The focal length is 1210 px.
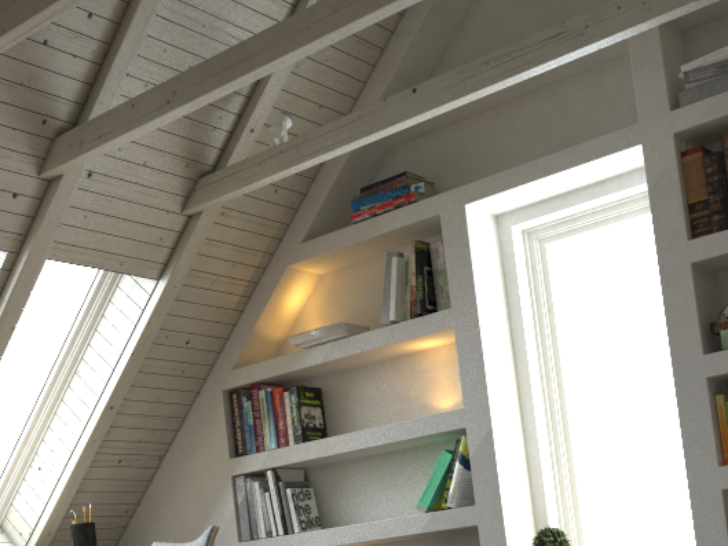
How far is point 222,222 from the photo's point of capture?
4262 millimetres

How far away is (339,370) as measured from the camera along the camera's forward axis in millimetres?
4520

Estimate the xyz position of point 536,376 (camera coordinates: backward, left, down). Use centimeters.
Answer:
(-411, -57, 35)

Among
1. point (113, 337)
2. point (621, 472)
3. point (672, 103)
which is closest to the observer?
point (672, 103)

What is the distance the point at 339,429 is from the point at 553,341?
87 cm

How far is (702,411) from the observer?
11.6 feet

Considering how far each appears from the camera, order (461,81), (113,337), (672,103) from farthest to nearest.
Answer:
1. (113,337)
2. (672,103)
3. (461,81)

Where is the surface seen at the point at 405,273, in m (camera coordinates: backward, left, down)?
(-4.22, -0.14, 0.00)

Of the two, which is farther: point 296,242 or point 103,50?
point 296,242

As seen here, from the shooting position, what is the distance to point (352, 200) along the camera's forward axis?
4.39 m

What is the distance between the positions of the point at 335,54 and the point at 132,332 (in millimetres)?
1146

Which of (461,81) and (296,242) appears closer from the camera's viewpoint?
(461,81)

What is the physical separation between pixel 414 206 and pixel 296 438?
923mm

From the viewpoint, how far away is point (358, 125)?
3.71 meters

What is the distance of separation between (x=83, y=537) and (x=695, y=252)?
7.25 feet

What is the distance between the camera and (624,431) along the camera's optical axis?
13.2 feet

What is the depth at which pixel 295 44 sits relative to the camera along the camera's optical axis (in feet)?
10.1

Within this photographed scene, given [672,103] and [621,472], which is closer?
[672,103]

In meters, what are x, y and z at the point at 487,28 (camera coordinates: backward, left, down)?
(-4.39, -0.41, -0.80)

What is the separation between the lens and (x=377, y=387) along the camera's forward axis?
14.5ft

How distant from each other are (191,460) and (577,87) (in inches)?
75.8

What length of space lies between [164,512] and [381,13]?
2438mm

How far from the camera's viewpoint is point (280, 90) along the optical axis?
407cm
